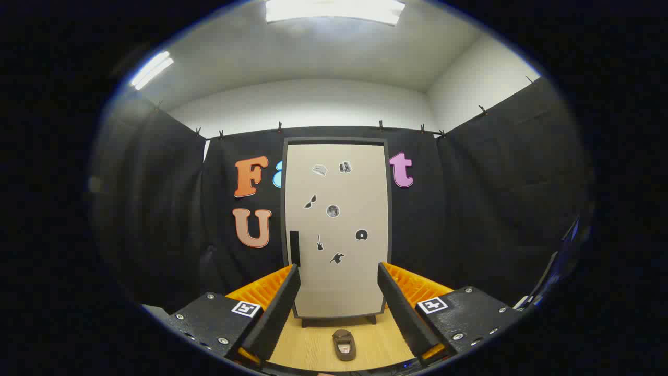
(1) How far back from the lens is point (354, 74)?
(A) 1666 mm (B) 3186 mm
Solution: A
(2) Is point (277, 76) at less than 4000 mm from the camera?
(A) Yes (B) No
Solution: A
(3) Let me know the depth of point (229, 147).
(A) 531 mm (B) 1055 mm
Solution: B
